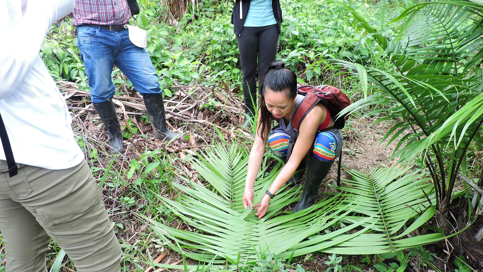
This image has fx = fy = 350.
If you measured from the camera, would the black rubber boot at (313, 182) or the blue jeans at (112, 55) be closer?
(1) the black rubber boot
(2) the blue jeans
(1) the black rubber boot
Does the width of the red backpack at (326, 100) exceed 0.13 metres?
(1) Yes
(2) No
(1) Yes
